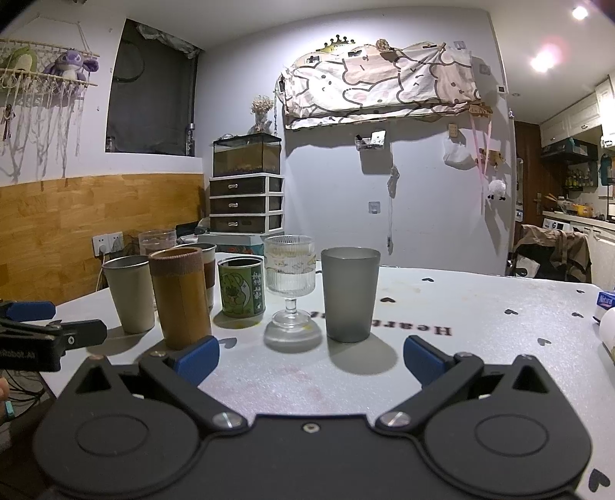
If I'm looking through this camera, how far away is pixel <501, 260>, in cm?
110.6 cm.
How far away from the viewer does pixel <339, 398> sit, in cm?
It's roughly 24.9 cm from the lens.
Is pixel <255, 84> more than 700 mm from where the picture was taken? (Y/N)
Y
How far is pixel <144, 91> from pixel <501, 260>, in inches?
It comes to 78.7 in.
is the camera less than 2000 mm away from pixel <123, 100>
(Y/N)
Y
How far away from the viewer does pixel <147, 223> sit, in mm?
Depth: 1245 mm.
